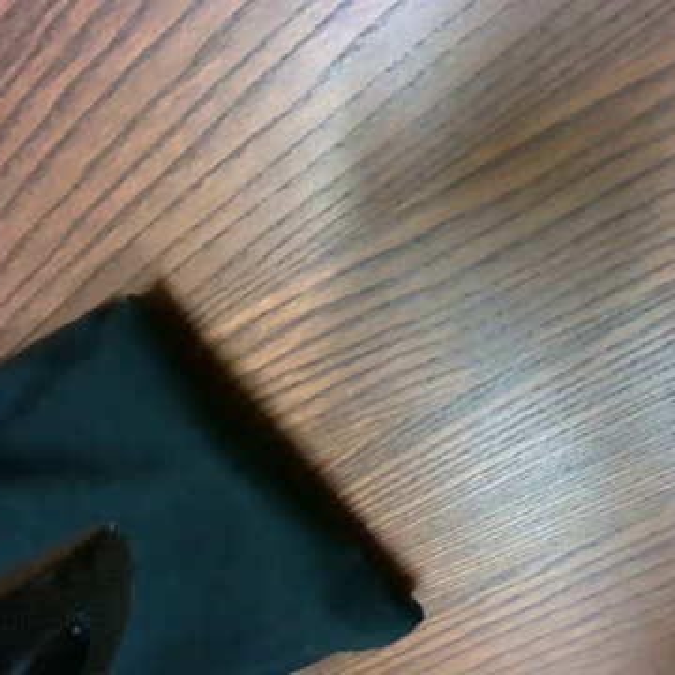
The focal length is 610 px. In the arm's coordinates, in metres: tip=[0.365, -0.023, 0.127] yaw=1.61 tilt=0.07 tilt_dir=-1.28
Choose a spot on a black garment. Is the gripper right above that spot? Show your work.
Black garment: pixel (45, 488)
Spot straight below the gripper: (444, 270)
Error right in the picture ≈ -0.176 m
Error up in the picture ≈ -0.108 m
Picture right, in the arm's axes = (cos(yaw), sin(yaw)) = (cos(1.61), sin(1.61)) = (-0.039, 0.999)
Picture up, in the arm's axes = (-sin(yaw), cos(yaw)) = (-0.999, -0.039)
Move = error right * picture right + error up * picture up = -0.176 * (-0.039, 0.999) + (-0.108) * (-0.999, -0.039) = (0.115, -0.172) m
Target = tip + move = (0.365, -0.023) + (0.115, -0.172) = (0.480, -0.195) m
Length of the move = sqrt(0.115^2 + (-0.172)^2) = 0.207 m
Lined up (within 0.02 m)? 0.207 >= 0.02, so no
